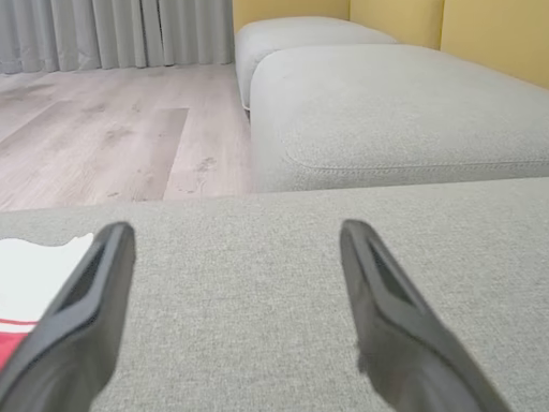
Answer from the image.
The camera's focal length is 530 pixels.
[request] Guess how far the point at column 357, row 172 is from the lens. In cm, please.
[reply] 69.2 centimetres
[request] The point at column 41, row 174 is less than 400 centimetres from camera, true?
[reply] yep
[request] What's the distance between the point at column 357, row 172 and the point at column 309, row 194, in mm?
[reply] 221 millimetres
